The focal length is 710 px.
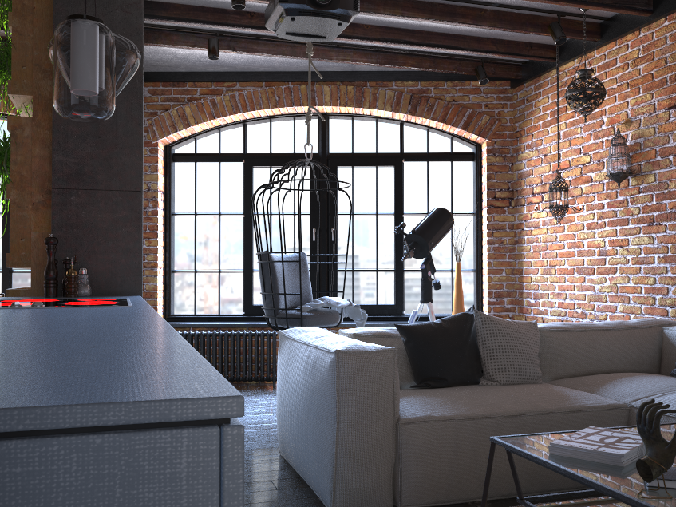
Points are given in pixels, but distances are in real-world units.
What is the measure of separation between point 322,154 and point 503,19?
7.27ft

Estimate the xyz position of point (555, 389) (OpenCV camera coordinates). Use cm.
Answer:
(103, 64, 335)

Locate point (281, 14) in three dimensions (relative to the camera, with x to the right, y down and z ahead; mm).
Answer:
(-276, -1162, 3453)

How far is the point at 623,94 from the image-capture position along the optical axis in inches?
192

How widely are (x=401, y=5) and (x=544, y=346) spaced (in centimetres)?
235

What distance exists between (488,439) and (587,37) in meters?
3.31

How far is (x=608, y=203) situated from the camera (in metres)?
5.01

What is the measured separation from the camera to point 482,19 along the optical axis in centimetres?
476

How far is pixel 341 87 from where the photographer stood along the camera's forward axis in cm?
623

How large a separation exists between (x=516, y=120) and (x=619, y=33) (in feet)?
4.69

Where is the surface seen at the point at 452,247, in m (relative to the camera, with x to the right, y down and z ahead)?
(1.05, -0.06, 6.48)

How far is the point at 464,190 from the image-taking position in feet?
143

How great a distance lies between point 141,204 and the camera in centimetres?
341

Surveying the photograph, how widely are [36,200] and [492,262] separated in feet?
13.1

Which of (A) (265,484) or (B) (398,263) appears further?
(B) (398,263)

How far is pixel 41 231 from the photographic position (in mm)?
3407

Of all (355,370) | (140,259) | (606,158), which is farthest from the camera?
(606,158)

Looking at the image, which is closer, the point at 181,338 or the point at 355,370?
the point at 181,338

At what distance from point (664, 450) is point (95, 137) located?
9.01ft

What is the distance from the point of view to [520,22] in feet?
15.9

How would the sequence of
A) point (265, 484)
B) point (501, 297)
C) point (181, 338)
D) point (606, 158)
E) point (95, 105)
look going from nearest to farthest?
point (181, 338)
point (95, 105)
point (265, 484)
point (606, 158)
point (501, 297)

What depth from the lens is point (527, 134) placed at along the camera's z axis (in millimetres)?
6031

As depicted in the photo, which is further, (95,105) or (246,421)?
(246,421)
